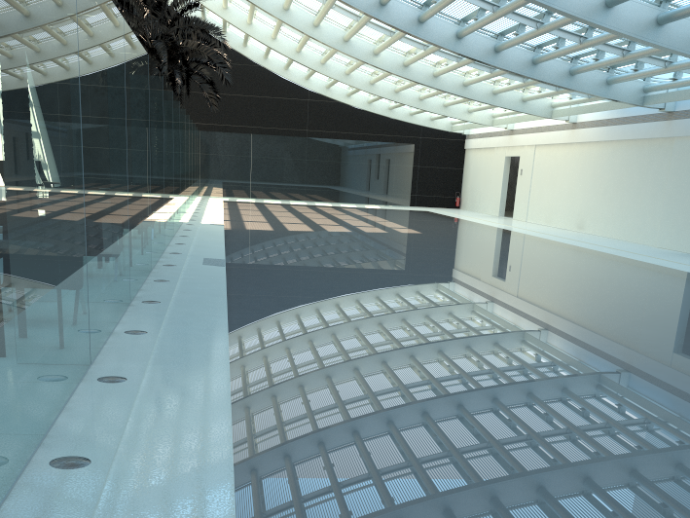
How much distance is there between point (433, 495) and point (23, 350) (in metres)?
2.07

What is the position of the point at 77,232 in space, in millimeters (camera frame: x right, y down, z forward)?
(-1720, -164, 5623)

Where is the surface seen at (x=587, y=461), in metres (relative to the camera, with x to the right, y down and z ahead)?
(1.36, 1.11, 4.65)

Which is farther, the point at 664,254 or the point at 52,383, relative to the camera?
the point at 664,254

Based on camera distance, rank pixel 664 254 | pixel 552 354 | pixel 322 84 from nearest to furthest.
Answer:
pixel 552 354 < pixel 664 254 < pixel 322 84

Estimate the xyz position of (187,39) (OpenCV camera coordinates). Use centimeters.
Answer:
(-461, -621, 2685)

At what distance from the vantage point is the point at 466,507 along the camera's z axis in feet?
12.6

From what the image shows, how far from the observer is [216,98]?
128ft

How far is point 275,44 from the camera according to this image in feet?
107

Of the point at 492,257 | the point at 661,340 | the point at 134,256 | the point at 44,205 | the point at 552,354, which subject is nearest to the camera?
the point at 44,205

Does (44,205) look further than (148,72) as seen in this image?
No

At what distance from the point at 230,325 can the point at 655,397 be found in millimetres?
3941

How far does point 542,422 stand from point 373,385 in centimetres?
131

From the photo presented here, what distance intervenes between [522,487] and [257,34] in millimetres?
29998

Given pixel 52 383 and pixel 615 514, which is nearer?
pixel 615 514

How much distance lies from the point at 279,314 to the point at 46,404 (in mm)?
4620

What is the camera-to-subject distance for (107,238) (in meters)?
7.12

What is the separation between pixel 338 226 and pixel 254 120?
54.2 ft

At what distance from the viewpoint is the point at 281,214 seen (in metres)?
28.3

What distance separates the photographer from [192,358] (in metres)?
6.61

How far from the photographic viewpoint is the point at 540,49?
71.0 ft

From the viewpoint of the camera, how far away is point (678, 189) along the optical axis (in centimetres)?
2152

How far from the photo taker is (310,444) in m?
4.67
